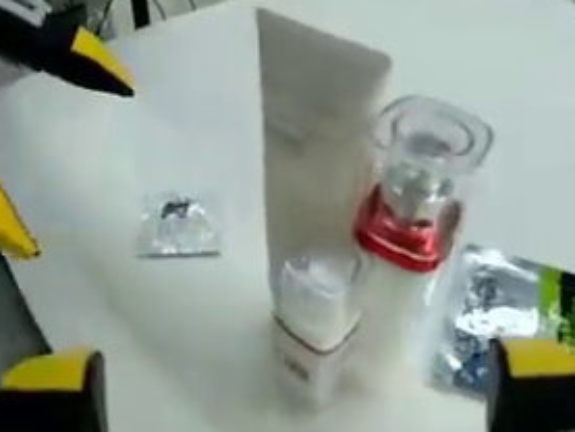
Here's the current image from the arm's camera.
Question: Which one is closer to the lens, the spot at (322,198) or the spot at (206,329), in this image?
Answer: spot at (322,198)

Question: Given 20 cm, is the spot at (484,256) nearer the camera than that?
Answer: No.

Question: which one is more distant the spot at (393,123) or the spot at (106,225)
Answer: spot at (106,225)

Question: Report the depth value at the spot at (233,17). (in cm)
Answer: 61.0

Question: Report the depth value at the spot at (104,152). (in cm)
Answer: 38.3

Question: Calculate the distance from the spot at (322,198) to the spot at (484,256). (in cm)
Answer: 18.7

